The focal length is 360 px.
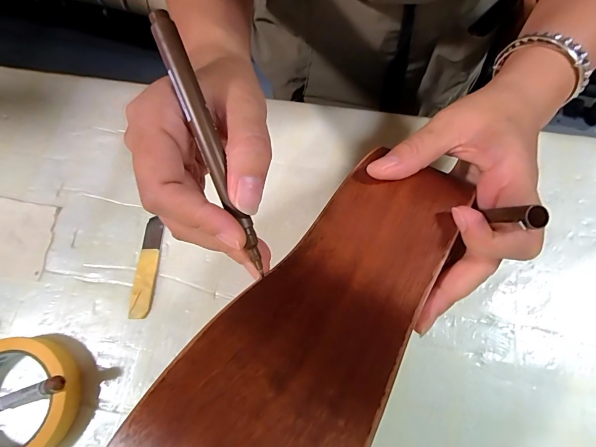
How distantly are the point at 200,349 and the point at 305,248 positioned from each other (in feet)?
0.258

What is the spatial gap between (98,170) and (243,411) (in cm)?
33.8

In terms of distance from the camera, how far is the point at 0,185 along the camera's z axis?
37.0cm

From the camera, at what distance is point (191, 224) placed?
152 mm

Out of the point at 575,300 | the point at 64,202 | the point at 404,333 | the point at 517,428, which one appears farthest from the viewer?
the point at 64,202

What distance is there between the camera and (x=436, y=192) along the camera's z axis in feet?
0.625

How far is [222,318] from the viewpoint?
140 mm

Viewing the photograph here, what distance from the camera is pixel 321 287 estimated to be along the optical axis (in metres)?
0.170

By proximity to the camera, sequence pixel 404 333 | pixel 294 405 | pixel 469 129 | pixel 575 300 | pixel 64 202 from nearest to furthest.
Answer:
1. pixel 294 405
2. pixel 404 333
3. pixel 469 129
4. pixel 575 300
5. pixel 64 202

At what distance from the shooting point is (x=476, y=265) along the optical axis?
0.180 m

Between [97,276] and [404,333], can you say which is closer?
[404,333]

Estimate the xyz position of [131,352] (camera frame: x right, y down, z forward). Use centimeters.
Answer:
(-14.8, 11.6, 31.5)

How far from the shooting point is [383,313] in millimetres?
167

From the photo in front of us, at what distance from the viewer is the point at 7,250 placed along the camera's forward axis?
0.346 metres

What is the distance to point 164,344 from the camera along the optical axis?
12.36 inches

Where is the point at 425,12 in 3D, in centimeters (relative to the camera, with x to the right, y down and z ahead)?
(13.2, -21.8, 37.3)

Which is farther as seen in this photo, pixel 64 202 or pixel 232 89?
pixel 64 202

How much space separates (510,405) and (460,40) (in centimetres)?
37.5

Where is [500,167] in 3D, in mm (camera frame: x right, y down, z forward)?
(100, -27, 176)

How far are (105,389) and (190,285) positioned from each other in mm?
110

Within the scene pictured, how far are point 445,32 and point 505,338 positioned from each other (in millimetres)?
331

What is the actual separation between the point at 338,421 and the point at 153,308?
25.6 cm

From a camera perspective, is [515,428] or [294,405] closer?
[294,405]
